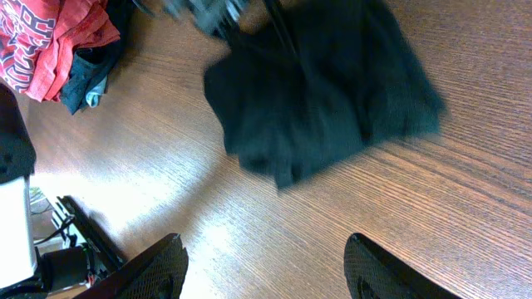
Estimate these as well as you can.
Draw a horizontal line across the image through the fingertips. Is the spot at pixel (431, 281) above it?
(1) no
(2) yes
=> (1) no
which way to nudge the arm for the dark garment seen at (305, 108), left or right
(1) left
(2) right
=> (2) right
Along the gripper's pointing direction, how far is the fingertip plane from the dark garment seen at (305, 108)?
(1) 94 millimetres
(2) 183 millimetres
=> (2) 183 millimetres
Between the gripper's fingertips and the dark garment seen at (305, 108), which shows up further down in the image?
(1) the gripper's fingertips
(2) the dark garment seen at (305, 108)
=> (1) the gripper's fingertips
